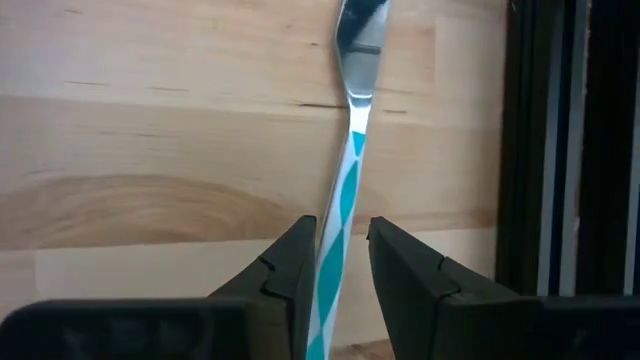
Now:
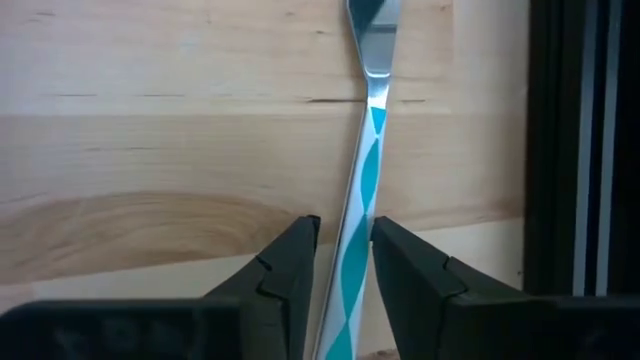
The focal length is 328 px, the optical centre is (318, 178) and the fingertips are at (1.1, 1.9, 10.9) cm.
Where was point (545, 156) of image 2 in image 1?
[516, 171]
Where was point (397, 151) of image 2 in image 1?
[379, 156]
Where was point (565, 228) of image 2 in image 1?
[531, 237]
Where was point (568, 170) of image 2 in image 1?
[535, 185]
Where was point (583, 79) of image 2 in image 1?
[548, 112]
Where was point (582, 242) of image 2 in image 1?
[546, 250]
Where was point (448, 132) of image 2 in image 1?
[427, 142]
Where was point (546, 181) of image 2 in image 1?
[516, 194]
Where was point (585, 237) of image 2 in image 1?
[549, 246]
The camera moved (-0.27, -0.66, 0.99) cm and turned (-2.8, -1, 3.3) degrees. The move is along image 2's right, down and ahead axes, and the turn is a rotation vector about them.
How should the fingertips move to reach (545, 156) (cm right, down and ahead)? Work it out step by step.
Match in image 1: (516, 171)
Lens distortion: small
Corrected for the turn = (516, 171) rotated by (2.8, 1, -3.3) degrees = (523, 143)
Disparity in x = 523 - 545 = -22 px
Pixels from centre = 523 - 318 = 205 px
Depth = (focal length · move right - pixels from centre · move ahead) / disparity = (328 · (-0.27) - 205 · 0.99) / (-22) = (-88.56 - 202.95) / (-22) = -291.51 / (-22) = 13.3 cm
Right of the camera = (x - centre x) · depth / focal length = (545 - 318) · 13.3 / 328 = 9.2 cm
Down from the camera = (y - centre y) · depth / focal length = (156 - 178) · 13.3 / 328 = -0.9 cm
From the fingertips = (right, down, depth) - fingertips = (9.2, -0.9, 13.3) - (1.1, 1.9, 10.9) = (8.1, -2.8, 2.4) cm
Between the fingers? no
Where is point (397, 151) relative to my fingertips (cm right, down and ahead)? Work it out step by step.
Match in image 1: (379, 156)
Lens distortion: small
Corrected for the turn = (379, 156) rotated by (2.8, 1, -3.3) degrees = (383, 136)
Disparity in y = 136 - 151 = -15 px
Pixels from centre = 136 - 178 = -42 px
Depth = (focal length · move down - pixels from centre · move ahead) / disparity = (328 · (-0.66) - (-42) · 0.99) / (-15) = (-216.48 - (-41.58)) / (-15) = -174.9 / (-15) = 11.7 cm
Right of the camera = (x - centre x) · depth / focal length = (397 - 318) · 11.7 / 328 = 2.8 cm
Down from the camera = (y - centre y) · depth / focal length = (151 - 178) · 11.7 / 328 = -1.0 cm
From the fingertips = (right, down, depth) - fingertips = (2.8, -1.0, 11.7) - (1.1, 1.9, 10.9) = (1.7, -2.9, 0.8) cm
Between the fingers? no
